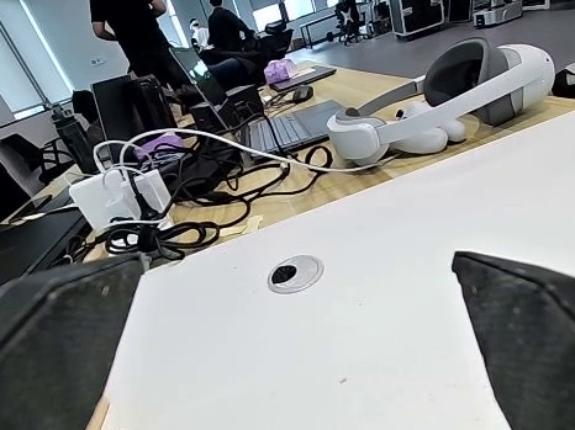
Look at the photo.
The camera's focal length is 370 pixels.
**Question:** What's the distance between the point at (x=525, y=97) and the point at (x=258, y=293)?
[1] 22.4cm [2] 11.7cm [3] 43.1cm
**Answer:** [3] 43.1cm

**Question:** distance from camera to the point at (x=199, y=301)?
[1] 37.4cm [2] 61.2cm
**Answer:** [1] 37.4cm

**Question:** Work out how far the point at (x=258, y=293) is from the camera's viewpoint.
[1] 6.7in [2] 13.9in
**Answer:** [2] 13.9in

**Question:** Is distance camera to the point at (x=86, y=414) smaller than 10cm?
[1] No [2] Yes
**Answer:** [2] Yes

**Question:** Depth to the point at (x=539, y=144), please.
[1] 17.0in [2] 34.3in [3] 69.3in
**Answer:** [1] 17.0in

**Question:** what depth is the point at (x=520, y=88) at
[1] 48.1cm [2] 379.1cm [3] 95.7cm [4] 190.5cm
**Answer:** [1] 48.1cm

